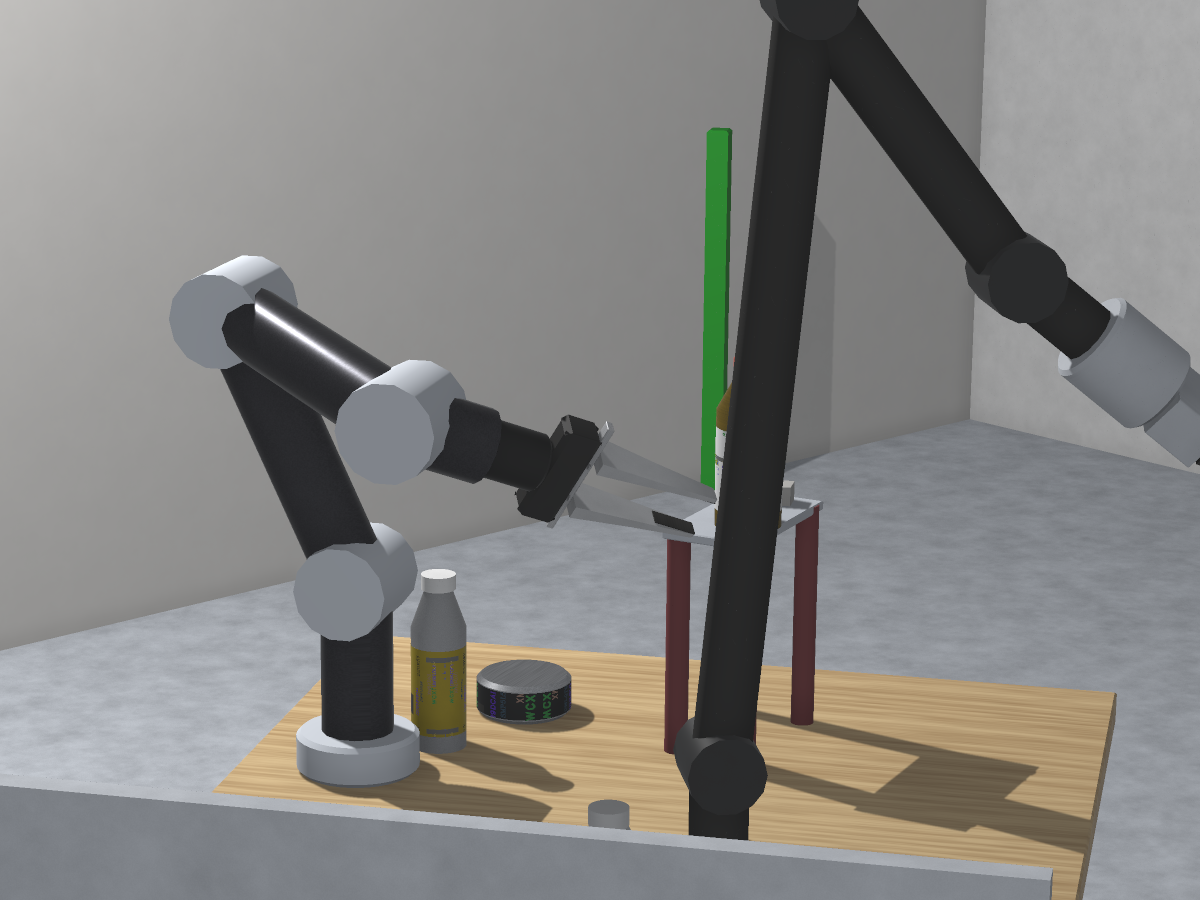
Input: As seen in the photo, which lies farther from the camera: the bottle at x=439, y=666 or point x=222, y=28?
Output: point x=222, y=28
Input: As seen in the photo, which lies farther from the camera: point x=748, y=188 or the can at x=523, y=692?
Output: point x=748, y=188
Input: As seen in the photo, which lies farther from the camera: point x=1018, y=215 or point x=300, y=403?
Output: point x=1018, y=215
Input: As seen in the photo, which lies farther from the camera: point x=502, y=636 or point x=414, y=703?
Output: point x=502, y=636
